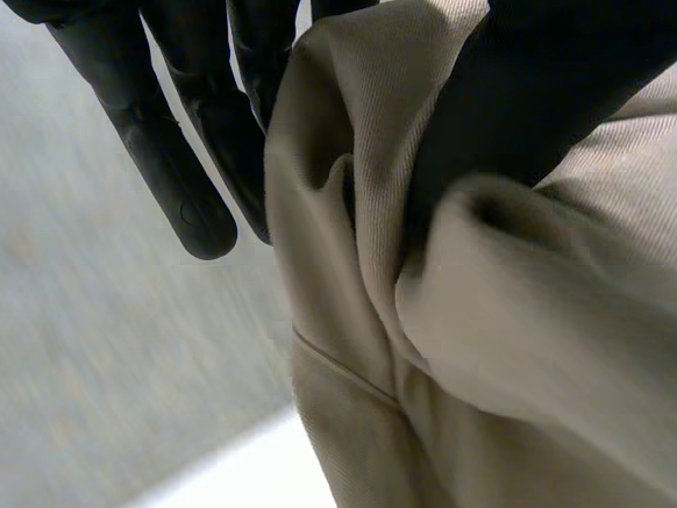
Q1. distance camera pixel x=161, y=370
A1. It's about 0.685 m away.

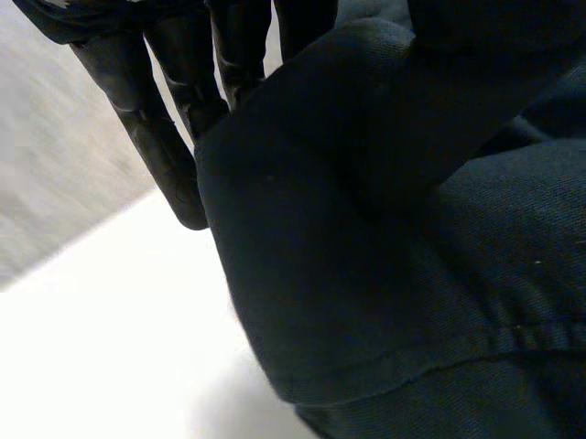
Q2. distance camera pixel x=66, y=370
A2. It's about 0.287 m away.

